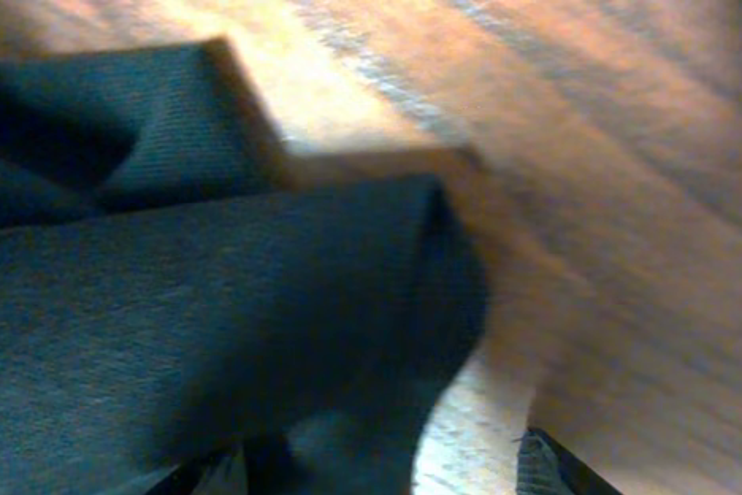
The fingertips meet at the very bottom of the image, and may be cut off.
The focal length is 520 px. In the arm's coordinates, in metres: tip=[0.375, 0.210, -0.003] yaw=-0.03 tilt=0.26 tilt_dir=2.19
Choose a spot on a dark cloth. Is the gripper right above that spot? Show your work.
Dark cloth: at (146, 311)
Going straight down, the gripper lands at: (383, 453)
Gap right in the picture ~ -0.039 m
Gap up in the picture ~ 0.030 m
Picture right, in the arm's axes = (cos(yaw), sin(yaw)) = (cos(-0.03), sin(-0.03)) = (1.000, -0.030)
Picture up, in the arm's axes = (-sin(yaw), cos(yaw)) = (0.030, 1.000)
Move = gap right * picture right + gap up * picture up = -0.039 * (1.000, -0.030) + 0.030 * (0.030, 1.000) = (-0.038, 0.031) m
Goal = tip + move = (0.375, 0.210) + (-0.038, 0.031) = (0.337, 0.241) m
Length of the move = sqrt((-0.038)**2 + 0.031**2) = 0.049 m
Lined up (within 0.02 m)? 0.049 >= 0.02, so no
